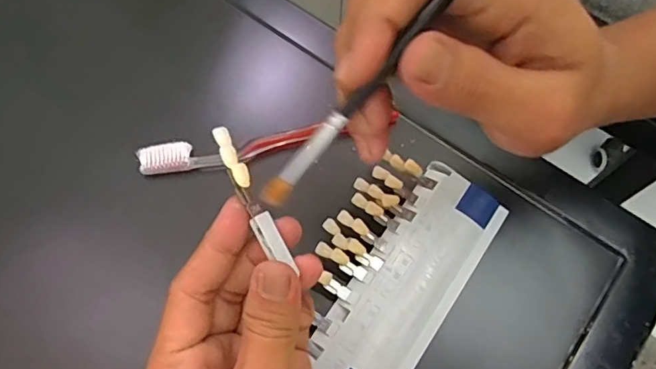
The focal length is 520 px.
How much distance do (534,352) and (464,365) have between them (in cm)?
9.5

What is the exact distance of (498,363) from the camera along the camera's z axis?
0.735m

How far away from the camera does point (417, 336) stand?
1.059ft

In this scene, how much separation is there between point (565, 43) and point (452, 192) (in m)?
0.165

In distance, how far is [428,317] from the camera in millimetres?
328

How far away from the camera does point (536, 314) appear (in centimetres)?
74.1

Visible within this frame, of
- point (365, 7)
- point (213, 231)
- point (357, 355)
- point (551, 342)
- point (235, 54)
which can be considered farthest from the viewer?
point (551, 342)

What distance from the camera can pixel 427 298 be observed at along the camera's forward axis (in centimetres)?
33.1

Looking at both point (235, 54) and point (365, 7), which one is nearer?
point (365, 7)

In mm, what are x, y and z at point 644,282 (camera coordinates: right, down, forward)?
(206, 64, 352)

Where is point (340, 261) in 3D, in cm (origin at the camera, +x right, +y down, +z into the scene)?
(0.7, 4.8, 32.7)

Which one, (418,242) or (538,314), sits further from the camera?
(538,314)

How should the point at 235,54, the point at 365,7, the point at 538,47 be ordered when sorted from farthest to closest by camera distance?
the point at 235,54 → the point at 538,47 → the point at 365,7

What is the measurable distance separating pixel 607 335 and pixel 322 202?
19.7 centimetres

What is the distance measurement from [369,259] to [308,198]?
54mm

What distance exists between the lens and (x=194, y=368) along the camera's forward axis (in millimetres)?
233

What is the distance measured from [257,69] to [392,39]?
462 mm

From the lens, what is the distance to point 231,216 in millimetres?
235

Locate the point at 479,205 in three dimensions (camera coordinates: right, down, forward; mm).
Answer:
(100, 14, 350)

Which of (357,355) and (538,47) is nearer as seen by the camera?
(538,47)

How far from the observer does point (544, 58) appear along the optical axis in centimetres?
20.1

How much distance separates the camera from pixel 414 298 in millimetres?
329

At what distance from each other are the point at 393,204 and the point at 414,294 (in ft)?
0.192
